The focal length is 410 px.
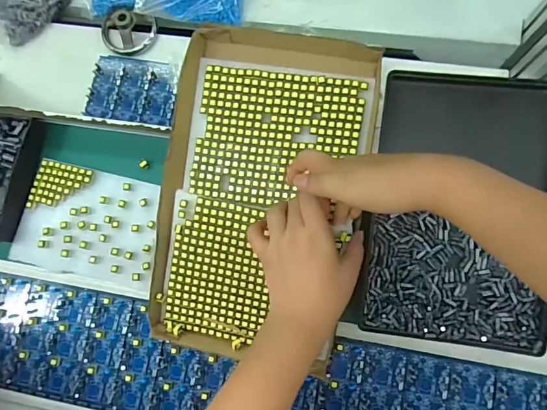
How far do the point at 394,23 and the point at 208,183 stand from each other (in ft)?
1.480

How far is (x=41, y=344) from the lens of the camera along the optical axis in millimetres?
513

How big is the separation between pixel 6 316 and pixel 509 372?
0.621 m

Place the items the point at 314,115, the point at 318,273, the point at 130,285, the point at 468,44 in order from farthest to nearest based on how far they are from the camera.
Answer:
the point at 468,44, the point at 130,285, the point at 314,115, the point at 318,273

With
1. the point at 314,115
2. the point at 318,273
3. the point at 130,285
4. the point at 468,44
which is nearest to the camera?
the point at 318,273

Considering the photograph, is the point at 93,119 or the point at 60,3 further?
the point at 60,3

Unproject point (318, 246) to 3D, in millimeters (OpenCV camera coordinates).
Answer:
(41, 38, 369)

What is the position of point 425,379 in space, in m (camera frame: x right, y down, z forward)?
(0.177, 0.202, 0.470)

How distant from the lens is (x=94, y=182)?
20.29 inches

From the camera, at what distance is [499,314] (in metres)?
0.442

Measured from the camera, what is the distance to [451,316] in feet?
1.458

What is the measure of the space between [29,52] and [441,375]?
0.806m

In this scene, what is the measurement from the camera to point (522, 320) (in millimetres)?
436

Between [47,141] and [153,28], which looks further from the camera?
[153,28]

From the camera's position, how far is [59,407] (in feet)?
1.623

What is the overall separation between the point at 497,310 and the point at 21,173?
589 millimetres

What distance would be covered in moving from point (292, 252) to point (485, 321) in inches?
9.44

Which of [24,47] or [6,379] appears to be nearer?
[6,379]

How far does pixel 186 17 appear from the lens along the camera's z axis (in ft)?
2.174

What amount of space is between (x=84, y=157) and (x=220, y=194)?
0.694 ft

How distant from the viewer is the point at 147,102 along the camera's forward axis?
2.120 feet

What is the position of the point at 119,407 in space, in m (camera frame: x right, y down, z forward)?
(-0.188, 0.248, 0.496)

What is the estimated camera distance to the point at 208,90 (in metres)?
0.464
